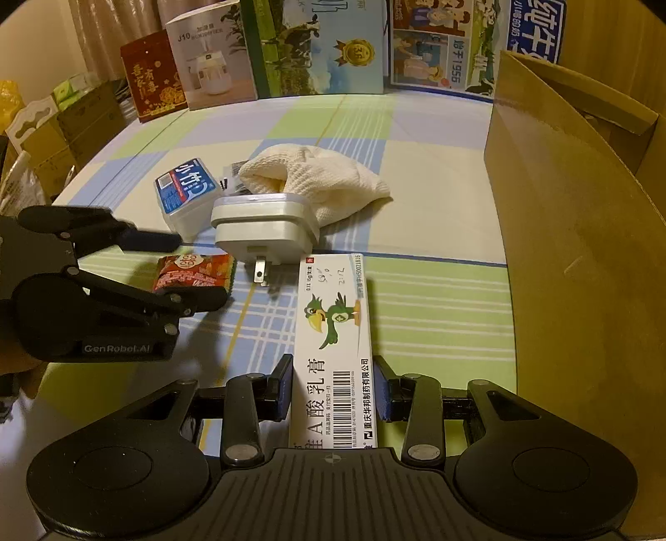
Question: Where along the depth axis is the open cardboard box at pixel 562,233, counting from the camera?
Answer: Its depth is about 12 cm.

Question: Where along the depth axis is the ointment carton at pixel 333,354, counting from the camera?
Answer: Its depth is about 14 cm.

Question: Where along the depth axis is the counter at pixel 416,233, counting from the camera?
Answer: Its depth is about 23 cm.

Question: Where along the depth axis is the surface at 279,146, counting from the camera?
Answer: Its depth is about 21 cm.

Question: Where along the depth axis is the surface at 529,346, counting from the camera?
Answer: Its depth is about 15 cm.

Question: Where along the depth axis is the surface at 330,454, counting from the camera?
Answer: Its depth is about 6 cm.

